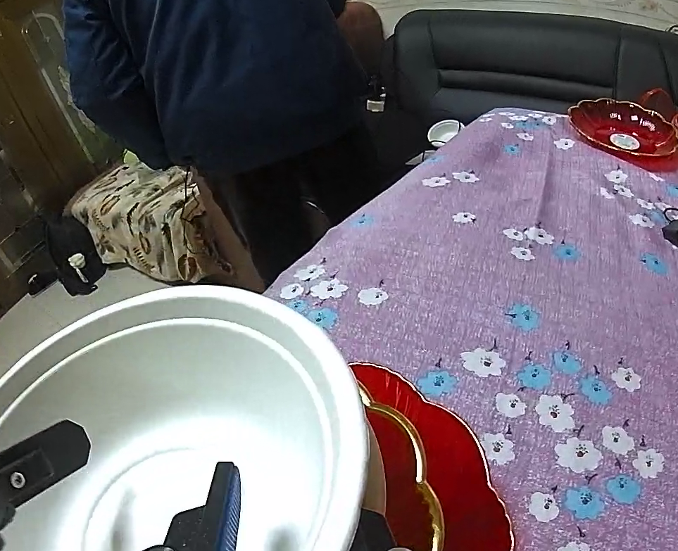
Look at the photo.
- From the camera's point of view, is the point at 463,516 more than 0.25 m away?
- no
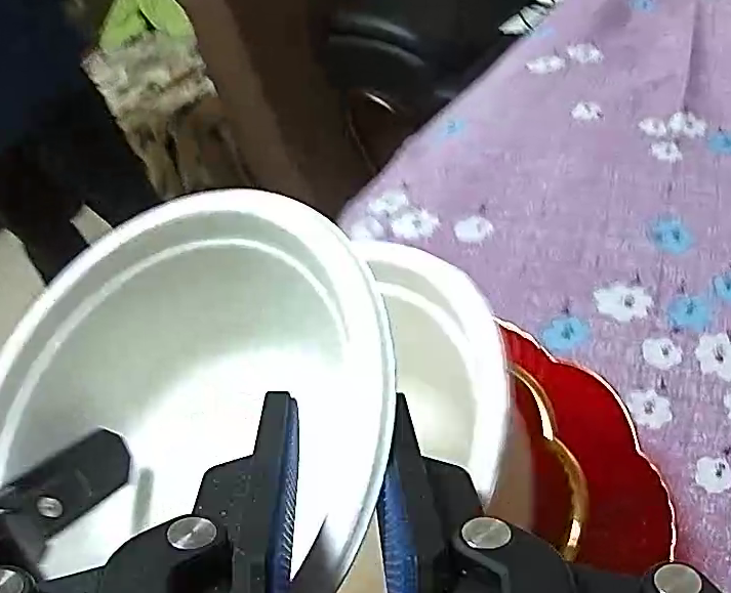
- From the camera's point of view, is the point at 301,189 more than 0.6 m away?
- yes
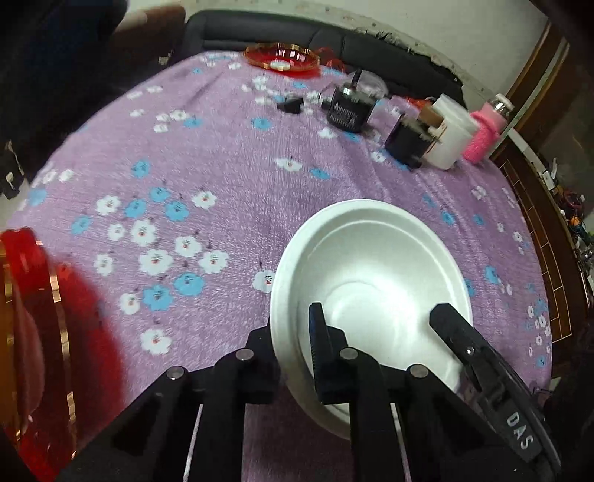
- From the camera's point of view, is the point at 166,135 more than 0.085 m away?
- yes
